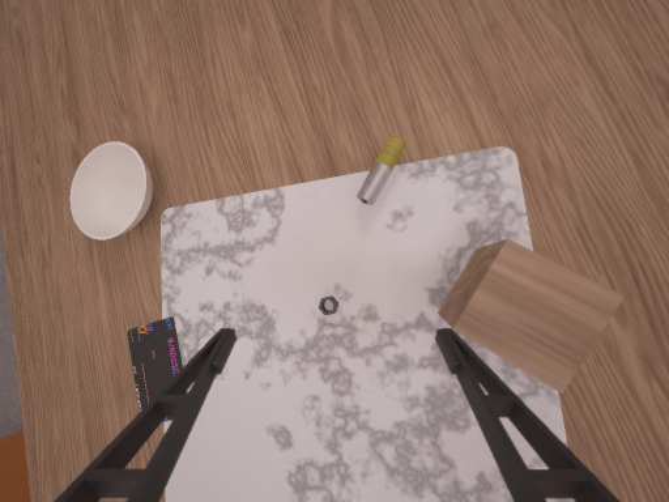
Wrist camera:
How much farther the nut near (323, 307) is than the block near (529, 310) from the camera: 2.9 inches.
Going straight from the block near (529, 310) to the card near (154, 358) covers 11.2 inches.
The vector from the battery near (382, 169) to the spot at pixel (627, 317) has a length of 6.9 inches.
The Euclidean distance from the nut near (323, 307) to the bowl near (110, 191) measures 9.7 inches.
The range from the camera to the card near (154, 358) is 9.0 inches.
From the look of it, the spot at pixel (412, 409) is 6.9 inches from the camera.
Measured from the camera, the farther of the bowl near (110, 191) and the spot at pixel (361, 347) is the bowl near (110, 191).
